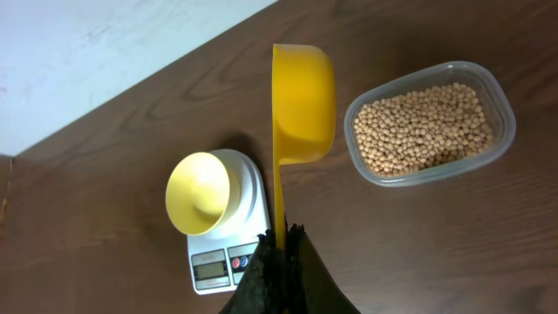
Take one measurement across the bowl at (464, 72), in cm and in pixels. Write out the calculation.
Real size ≈ 12.2 cm
Opposite edges: (411, 73), (446, 177)
Size in the image = sqrt((446 - 411)^2 + (177 - 73)^2) = 110 px
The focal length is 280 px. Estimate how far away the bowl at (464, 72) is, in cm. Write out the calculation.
Depth = focal length * real size / size in the image = 280 * 12.2 / 110 = 31.1 cm
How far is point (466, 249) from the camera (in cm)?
32.1
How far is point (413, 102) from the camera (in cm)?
33.4
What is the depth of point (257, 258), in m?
0.082
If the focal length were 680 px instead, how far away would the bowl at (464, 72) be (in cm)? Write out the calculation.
Depth = focal length * real size / size in the image = 680 * 12.2 / 110 = 75.4 cm
